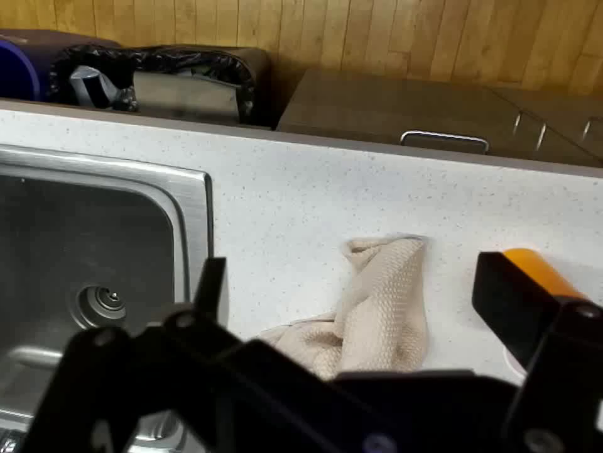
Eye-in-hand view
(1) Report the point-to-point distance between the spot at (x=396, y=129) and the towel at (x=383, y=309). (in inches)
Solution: Best guess: 14.5 inches.
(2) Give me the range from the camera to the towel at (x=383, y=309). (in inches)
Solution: About 17.7 inches.
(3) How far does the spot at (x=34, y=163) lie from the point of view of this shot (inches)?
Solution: The spot at (x=34, y=163) sits about 19.9 inches away.
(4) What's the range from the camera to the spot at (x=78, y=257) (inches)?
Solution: The depth is 26.5 inches.
